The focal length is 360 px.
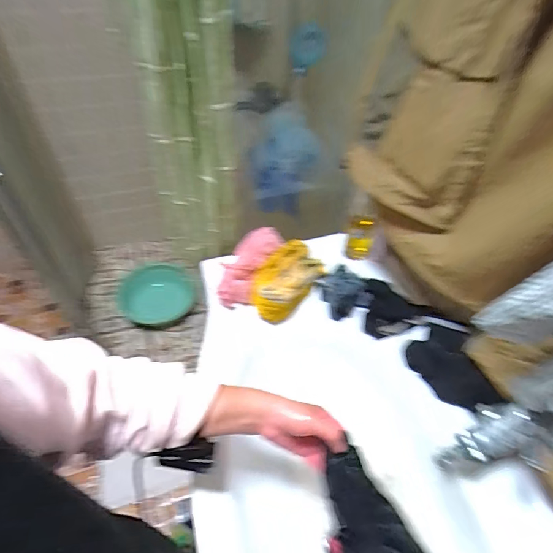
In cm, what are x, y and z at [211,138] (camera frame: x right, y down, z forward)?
(-11.0, -23.2, 61.0)

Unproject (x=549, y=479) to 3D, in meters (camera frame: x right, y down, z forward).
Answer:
(0.353, 0.263, 0.470)

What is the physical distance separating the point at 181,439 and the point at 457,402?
1.503 feet

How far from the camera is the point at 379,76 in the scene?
1.863 ft

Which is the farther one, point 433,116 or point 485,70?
point 433,116

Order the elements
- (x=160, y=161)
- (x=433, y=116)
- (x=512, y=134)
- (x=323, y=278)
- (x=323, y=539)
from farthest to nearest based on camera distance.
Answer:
1. (x=323, y=278)
2. (x=160, y=161)
3. (x=323, y=539)
4. (x=433, y=116)
5. (x=512, y=134)

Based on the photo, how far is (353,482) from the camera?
0.463 meters

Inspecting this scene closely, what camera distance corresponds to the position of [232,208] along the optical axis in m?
0.774

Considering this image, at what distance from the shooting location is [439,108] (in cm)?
49.5

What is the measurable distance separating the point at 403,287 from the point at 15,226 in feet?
3.621

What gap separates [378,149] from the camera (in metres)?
0.586

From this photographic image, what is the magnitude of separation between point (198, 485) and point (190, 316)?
1359mm

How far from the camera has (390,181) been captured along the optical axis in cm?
57.6

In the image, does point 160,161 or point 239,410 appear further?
point 160,161

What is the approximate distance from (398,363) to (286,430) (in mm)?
299

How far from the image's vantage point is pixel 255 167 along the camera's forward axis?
863mm

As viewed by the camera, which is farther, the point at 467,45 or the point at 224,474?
the point at 224,474

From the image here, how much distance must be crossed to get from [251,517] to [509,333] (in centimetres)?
42.7

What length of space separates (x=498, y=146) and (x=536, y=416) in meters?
0.347

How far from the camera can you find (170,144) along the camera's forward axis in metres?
0.615

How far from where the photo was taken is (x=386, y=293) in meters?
0.730

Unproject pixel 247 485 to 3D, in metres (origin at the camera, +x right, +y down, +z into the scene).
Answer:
(-0.044, 0.315, 0.548)

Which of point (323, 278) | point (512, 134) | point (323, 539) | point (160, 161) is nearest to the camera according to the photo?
point (512, 134)
